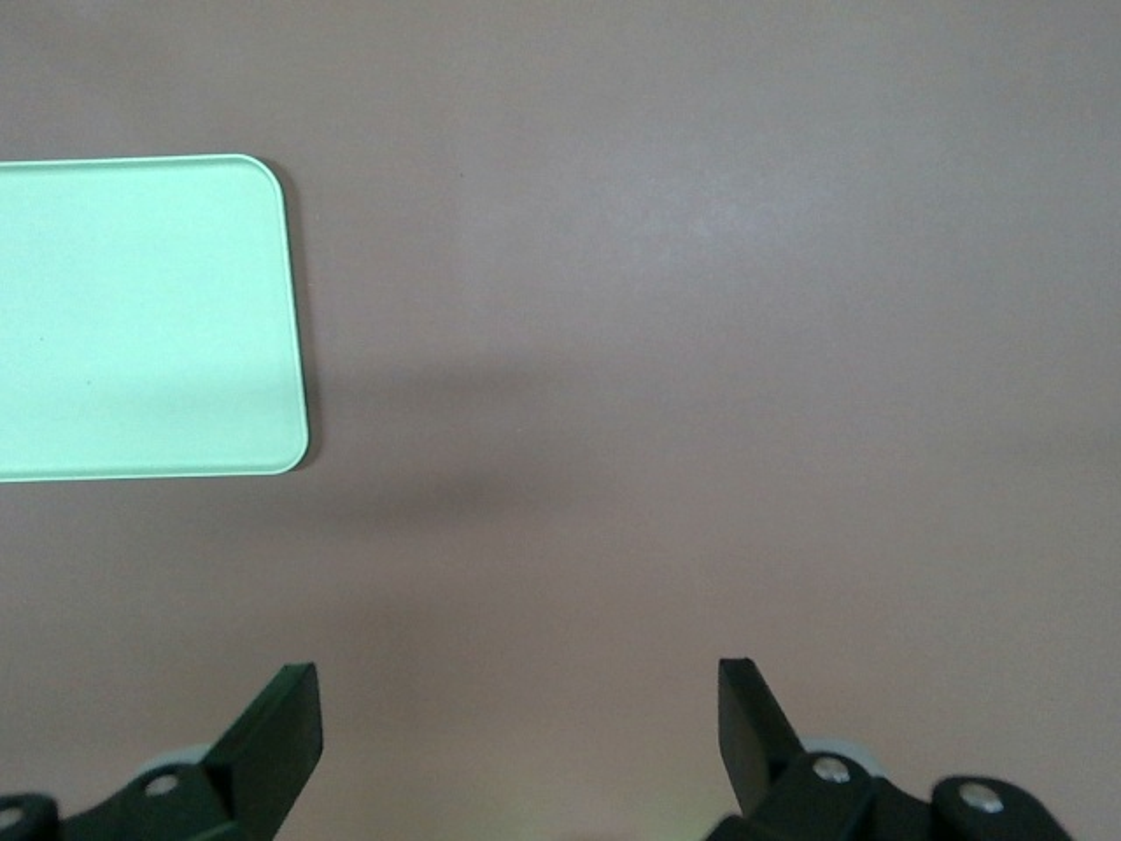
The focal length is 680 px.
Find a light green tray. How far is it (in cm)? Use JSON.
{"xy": [149, 342], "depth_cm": 57.5}
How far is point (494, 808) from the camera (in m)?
0.67
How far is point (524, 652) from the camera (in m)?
0.63
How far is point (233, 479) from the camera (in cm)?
60.3
